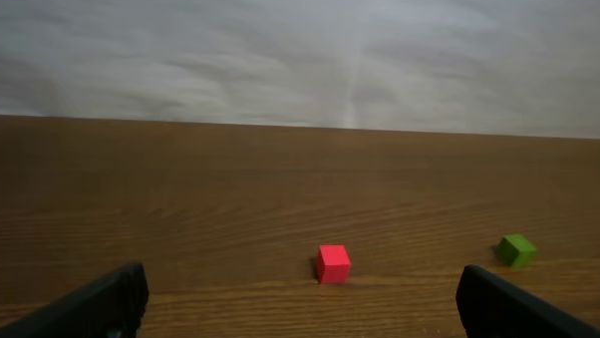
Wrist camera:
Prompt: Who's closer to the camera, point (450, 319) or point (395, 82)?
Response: Point (450, 319).

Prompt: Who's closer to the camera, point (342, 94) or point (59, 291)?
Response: Point (59, 291).

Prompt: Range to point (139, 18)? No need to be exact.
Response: ~51 centimetres.

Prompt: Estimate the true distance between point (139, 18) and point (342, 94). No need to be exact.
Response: ~38 centimetres.

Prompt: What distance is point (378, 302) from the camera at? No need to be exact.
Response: ~31 centimetres.

